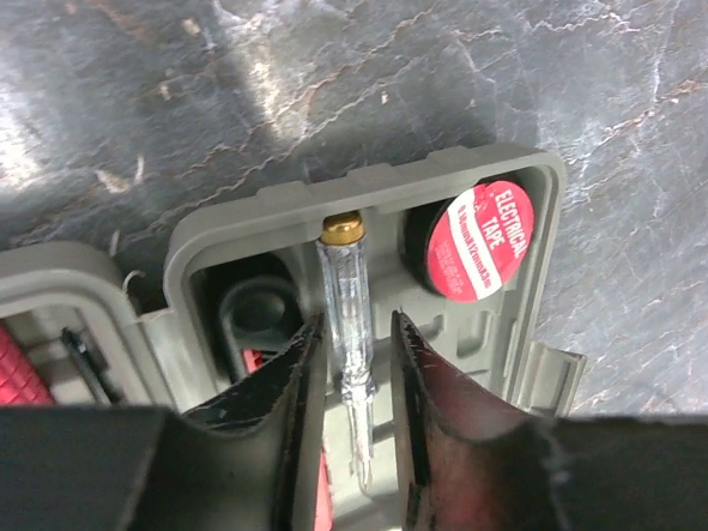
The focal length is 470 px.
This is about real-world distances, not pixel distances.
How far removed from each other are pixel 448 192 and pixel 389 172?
0.018m

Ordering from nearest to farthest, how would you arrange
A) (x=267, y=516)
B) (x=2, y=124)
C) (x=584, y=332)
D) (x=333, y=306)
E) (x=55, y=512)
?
(x=55, y=512)
(x=267, y=516)
(x=2, y=124)
(x=333, y=306)
(x=584, y=332)

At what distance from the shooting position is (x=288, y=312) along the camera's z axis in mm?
132

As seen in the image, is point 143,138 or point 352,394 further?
point 352,394

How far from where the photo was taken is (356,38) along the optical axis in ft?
0.400

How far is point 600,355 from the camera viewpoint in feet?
0.884

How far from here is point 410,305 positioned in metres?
0.168

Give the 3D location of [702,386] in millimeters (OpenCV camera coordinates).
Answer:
(280, 97, 367)

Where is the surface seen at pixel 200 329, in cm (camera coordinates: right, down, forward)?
(-4.0, 1.6, 12.2)

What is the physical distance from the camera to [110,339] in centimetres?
11.7

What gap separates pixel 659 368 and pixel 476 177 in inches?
10.64

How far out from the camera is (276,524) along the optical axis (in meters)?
0.067

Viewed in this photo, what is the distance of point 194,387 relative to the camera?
0.435 feet

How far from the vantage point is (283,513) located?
0.066 m

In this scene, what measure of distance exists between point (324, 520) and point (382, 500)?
0.165 ft

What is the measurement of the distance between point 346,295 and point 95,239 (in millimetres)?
69

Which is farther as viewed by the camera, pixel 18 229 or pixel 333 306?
pixel 333 306
